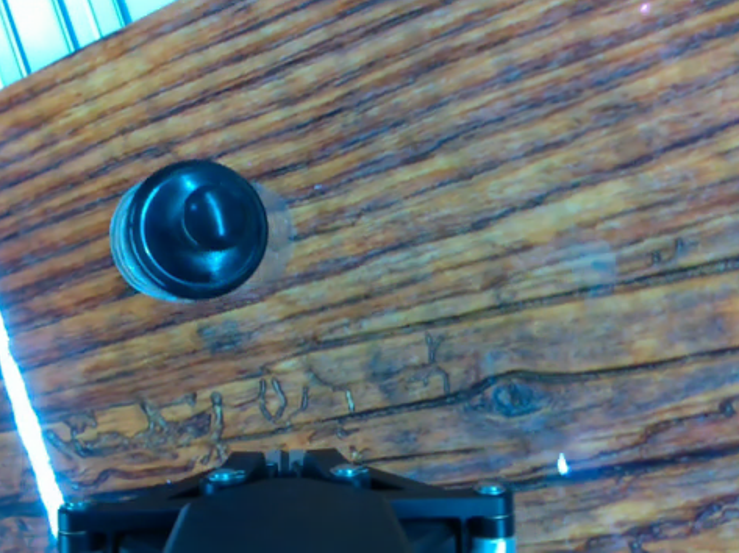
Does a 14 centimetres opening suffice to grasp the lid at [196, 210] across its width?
Yes.
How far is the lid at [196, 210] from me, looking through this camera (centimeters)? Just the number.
28.2
